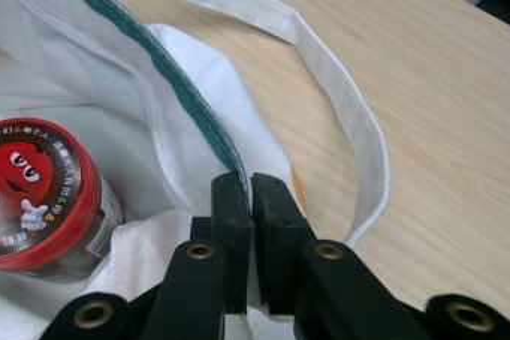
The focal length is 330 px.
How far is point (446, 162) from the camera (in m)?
0.236
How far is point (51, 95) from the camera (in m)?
0.223
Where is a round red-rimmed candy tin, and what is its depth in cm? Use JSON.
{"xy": [21, 211], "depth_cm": 12.6}
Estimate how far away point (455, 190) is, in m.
0.227
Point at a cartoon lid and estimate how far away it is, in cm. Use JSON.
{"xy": [3, 181], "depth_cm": 13.0}
